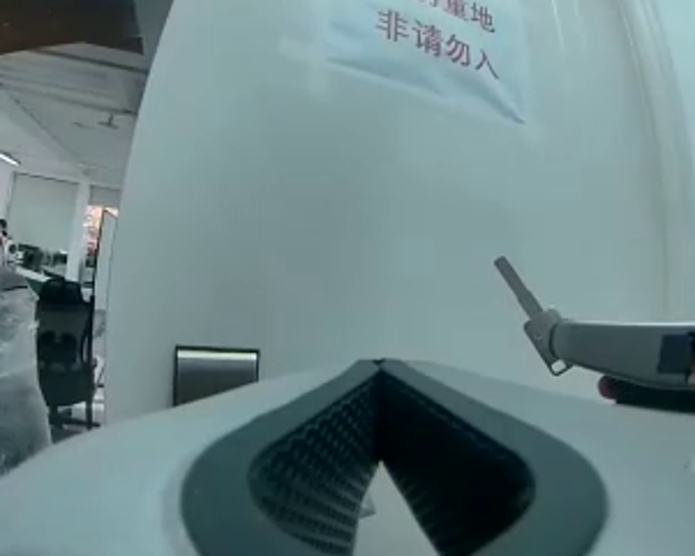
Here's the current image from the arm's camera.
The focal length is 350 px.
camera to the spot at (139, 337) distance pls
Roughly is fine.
271 mm
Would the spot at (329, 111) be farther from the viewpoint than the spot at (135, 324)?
yes
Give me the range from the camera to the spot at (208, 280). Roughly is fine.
288 mm
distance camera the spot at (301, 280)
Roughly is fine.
317 mm
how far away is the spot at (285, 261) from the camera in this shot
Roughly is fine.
310 mm
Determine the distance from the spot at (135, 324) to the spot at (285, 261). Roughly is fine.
137 mm
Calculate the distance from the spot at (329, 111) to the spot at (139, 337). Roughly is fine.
267 mm
